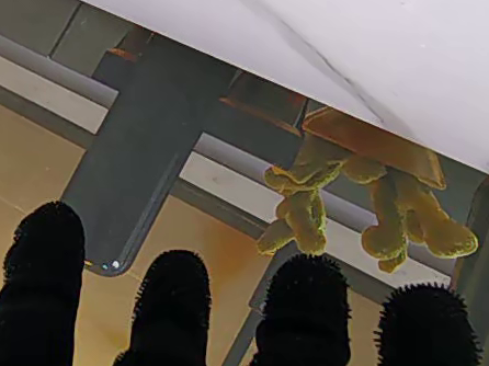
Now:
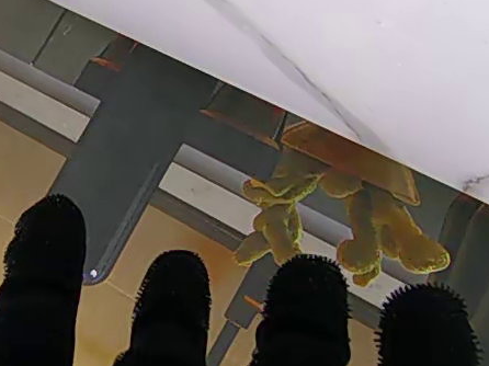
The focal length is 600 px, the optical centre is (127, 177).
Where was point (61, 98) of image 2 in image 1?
[79, 90]
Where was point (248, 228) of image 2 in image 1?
[271, 216]
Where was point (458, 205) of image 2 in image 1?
[486, 188]
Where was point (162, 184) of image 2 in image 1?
[183, 174]
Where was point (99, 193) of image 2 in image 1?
[117, 186]
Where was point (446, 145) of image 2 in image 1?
[472, 127]
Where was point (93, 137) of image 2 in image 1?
[111, 129]
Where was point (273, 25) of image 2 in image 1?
[293, 10]
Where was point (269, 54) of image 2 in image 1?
[288, 40]
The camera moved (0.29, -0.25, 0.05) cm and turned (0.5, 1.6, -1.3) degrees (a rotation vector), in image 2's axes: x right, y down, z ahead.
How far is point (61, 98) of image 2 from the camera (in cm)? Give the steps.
Same point in image 1: (79, 90)
Lens distortion: small
With the camera's turn undone = (79, 90) rotated by (-0.5, -1.6, 1.3) degrees = (64, 94)
Shift in y = 94 - 98 = -4 px, too small to triangulate
Depth ≈ 56.7 cm
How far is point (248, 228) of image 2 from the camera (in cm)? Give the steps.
Same point in image 1: (271, 216)
Lens distortion: small
With the camera's turn undone = (271, 216) rotated by (-0.5, -1.6, 1.3) degrees = (253, 224)
Shift in x = 253 - 248 = 5 px, too small to triangulate
Depth ≈ 49.6 cm
